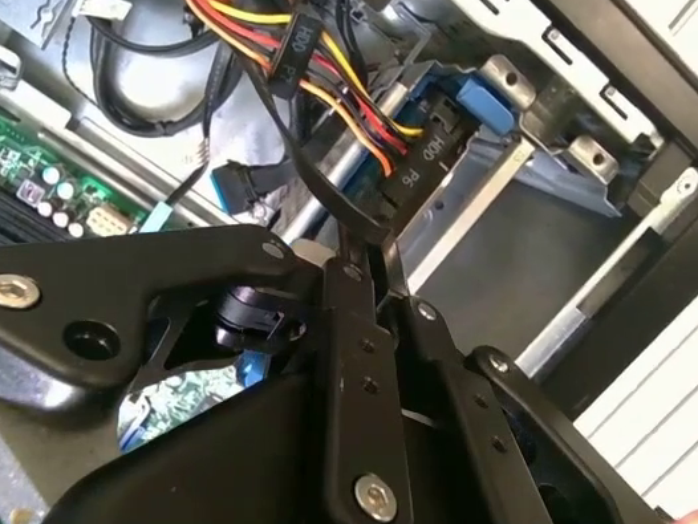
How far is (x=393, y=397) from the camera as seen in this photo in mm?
83

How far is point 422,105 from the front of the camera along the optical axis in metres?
0.15

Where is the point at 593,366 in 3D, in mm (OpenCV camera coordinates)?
(75, 32, 161)

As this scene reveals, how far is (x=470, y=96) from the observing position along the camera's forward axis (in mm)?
142

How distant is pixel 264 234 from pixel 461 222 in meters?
0.07

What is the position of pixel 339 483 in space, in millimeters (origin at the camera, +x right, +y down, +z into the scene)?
(-1, 27, 62)

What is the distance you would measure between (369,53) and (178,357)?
208 millimetres

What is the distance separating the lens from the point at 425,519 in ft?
0.23

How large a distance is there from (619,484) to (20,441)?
0.10 metres

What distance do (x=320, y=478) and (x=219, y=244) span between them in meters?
0.05

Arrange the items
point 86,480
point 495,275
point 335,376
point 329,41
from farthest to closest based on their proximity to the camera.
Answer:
point 495,275 → point 329,41 → point 335,376 → point 86,480

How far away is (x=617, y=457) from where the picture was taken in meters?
0.41

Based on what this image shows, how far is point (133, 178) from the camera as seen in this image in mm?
291

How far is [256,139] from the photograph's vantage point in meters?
0.29

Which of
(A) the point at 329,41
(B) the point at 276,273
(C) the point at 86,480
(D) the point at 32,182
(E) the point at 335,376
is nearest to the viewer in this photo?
(C) the point at 86,480

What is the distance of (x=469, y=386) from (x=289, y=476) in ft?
0.13

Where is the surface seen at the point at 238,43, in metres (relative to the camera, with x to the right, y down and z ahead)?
(-0.030, -0.059, 0.141)

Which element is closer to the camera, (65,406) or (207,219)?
(65,406)

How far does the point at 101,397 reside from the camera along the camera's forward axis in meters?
0.07

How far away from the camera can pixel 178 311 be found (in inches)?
3.62

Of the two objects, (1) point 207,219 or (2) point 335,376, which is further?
(1) point 207,219

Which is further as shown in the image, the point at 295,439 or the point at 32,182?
the point at 32,182

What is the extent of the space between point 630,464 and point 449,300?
0.864 ft
